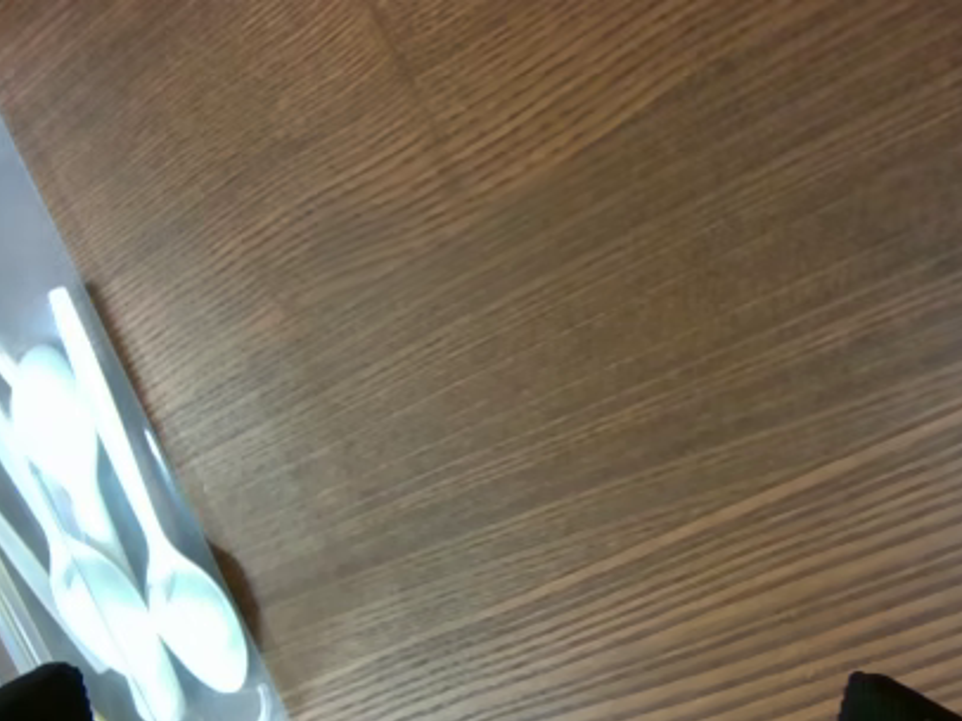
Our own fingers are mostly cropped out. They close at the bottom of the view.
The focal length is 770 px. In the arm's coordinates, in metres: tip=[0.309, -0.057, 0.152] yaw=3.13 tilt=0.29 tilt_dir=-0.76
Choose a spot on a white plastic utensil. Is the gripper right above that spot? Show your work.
White plastic utensil: pixel (103, 608)
Where the gripper would land: (573, 417)
Error right in the image ≈ -0.188 m
Error up in the image ≈ -0.090 m
Image right, in the arm's axes = (cos(yaw), sin(yaw)) = (cos(3.13), sin(3.13)) = (-1.000, 0.012)
Image up, in the arm's axes = (-sin(yaw), cos(yaw)) = (-0.012, -1.000)
Move = error right × image right + error up × image up = -0.188 × (-1.000, 0.012) + (-0.090) × (-0.012, -1.000) = (0.189, 0.088) m
Target = tip + move = (0.309, -0.057) + (0.189, 0.088) = (0.498, 0.031) m
Distance to move = √(0.189² + 0.088²) = 0.208 m
Lined up (within 0.02 m)? 0.208 ≥ 0.02, so no
